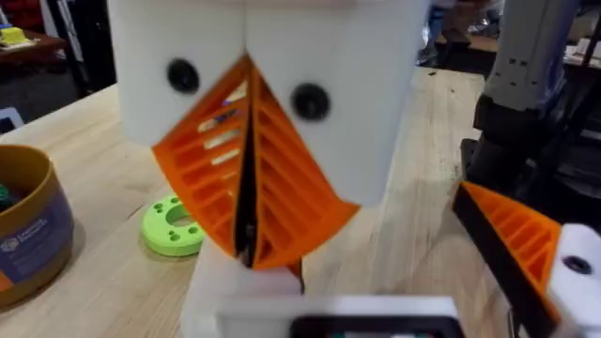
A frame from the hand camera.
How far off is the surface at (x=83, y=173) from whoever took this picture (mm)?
The surface at (x=83, y=173) sits about 471 millimeters away.
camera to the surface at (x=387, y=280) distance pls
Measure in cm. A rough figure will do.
Roughly 34 centimeters from the viewpoint.
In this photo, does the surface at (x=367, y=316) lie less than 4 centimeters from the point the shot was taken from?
no
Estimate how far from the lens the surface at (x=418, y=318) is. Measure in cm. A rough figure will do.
Somewhere near 9 centimeters.
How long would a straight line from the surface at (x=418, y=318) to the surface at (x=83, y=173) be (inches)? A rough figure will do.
I'd say 20 inches.
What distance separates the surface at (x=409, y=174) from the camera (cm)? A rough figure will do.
50 centimeters from the camera.
